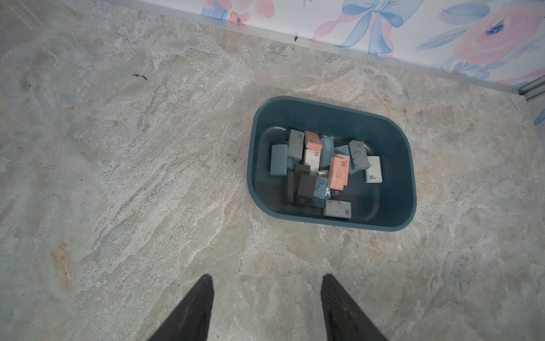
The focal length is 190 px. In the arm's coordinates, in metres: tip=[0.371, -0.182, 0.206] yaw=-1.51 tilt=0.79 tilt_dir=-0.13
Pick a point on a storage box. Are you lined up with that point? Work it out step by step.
Storage box: at (392, 141)
Where the gripper would land, going straight down: (244, 252)
Error right in the image ≈ 0.232 m
Error up in the image ≈ 0.158 m
Image right, in the arm's axes = (cos(yaw), sin(yaw)) = (cos(-1.51), sin(-1.51)) = (0.061, -0.998)
Image up, in the arm's axes = (-sin(yaw), cos(yaw)) = (0.998, 0.061)
Move = error right * image right + error up * image up = 0.232 * (0.061, -0.998) + 0.158 * (0.998, 0.061) = (0.172, -0.222) m
New position = tip + move = (0.371, -0.182) + (0.172, -0.222) = (0.543, -0.404) m
Length of the move = sqrt(0.172^2 + (-0.222)^2) = 0.281 m
Lined up (within 0.02 m)? 0.281 >= 0.02, so no
